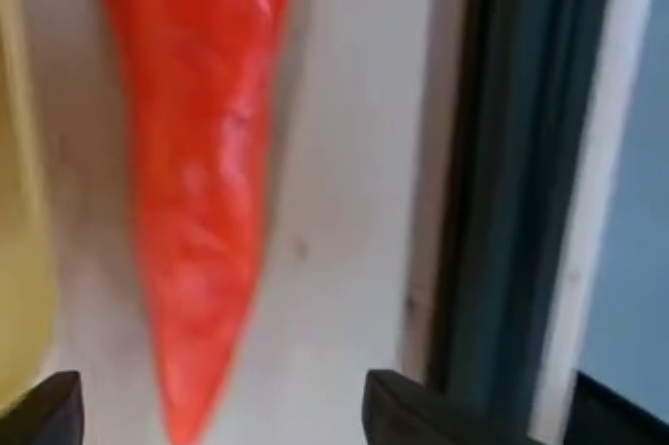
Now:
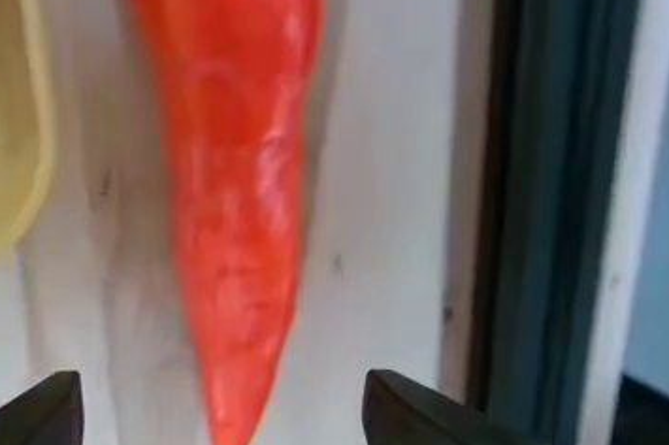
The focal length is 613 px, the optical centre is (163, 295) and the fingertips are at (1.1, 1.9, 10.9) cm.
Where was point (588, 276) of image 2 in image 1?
[548, 271]
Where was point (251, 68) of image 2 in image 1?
[217, 37]
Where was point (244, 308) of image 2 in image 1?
[203, 290]
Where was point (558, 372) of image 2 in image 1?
[516, 363]
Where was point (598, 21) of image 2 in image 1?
[567, 14]
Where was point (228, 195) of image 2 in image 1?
[191, 172]
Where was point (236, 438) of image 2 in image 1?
[191, 422]
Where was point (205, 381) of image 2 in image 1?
[161, 364]
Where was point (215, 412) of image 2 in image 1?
[170, 395]
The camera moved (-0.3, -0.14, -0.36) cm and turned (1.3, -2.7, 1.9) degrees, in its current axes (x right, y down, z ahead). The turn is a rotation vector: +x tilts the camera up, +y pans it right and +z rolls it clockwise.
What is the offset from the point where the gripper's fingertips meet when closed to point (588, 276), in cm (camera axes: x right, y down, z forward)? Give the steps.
Same point in image 1: (548, 271)
Lens distortion: small
With the camera's turn undone = (548, 271) rotated by (-1.3, 2.7, -1.9) degrees = (588, 271)
Disparity in y = 271 - 276 = -5 px, too small to triangulate
Depth by eye ≈ 14.4 cm
Right of the camera = (x - centre x) · depth / focal length = (588 - 163) · 14.4 / 613 = 10.0 cm
Down from the camera = (y - centre y) · depth / focal length = (276 - 295) · 14.4 / 613 = -0.4 cm
Offset = (right, down, depth) - fingertips = (10.0, -0.4, 14.4) - (1.1, 1.9, 10.9) = (8.9, -2.3, 3.5) cm
Is that point where the fingertips would close? no
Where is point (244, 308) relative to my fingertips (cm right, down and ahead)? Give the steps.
Same point in image 1: (203, 290)
Lens distortion: small
With the camera's turn undone = (203, 290) rotated by (-1.3, 2.7, -1.9) degrees = (232, 302)
Disparity in x = 232 - 244 = -12 px
Pixels from centre = 232 - 163 = 69 px
Depth = (focal length · move right - pixels from centre · move ahead) / disparity = (613 · (-0.3) - 69 · (-0.36)) / (-12) = (-183.9 - (-24.84)) / (-12) = -159.06 / (-12) = 13.3 cm
Right of the camera = (x - centre x) · depth / focal length = (244 - 163) · 13.3 / 613 = 1.8 cm
Down from the camera = (y - centre y) · depth / focal length = (308 - 295) · 13.3 / 613 = 0.3 cm
Offset = (right, down, depth) - fingertips = (1.8, 0.3, 13.3) - (1.1, 1.9, 10.9) = (0.7, -1.6, 2.4) cm
Is that point where the fingertips would close? no
